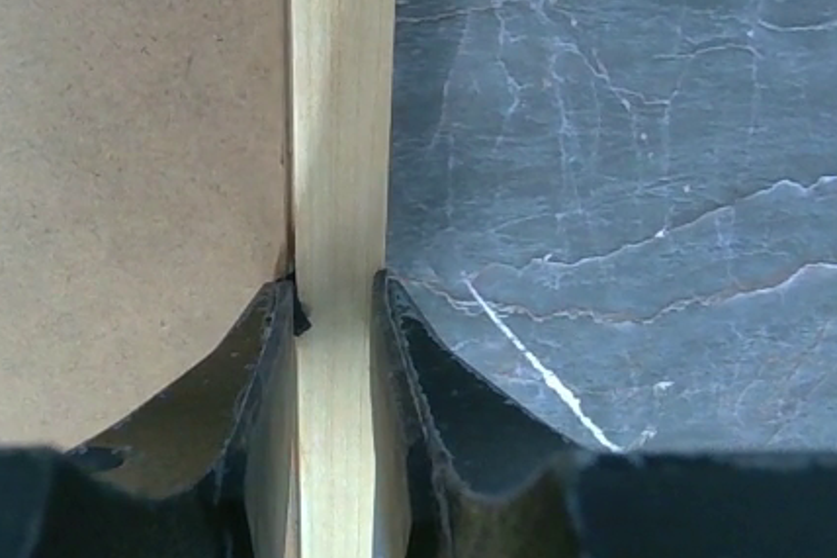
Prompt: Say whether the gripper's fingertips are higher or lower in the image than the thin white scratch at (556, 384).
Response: higher

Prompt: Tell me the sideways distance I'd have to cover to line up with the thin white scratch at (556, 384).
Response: 4.8 centimetres to the right

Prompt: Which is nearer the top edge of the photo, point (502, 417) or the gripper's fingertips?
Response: the gripper's fingertips

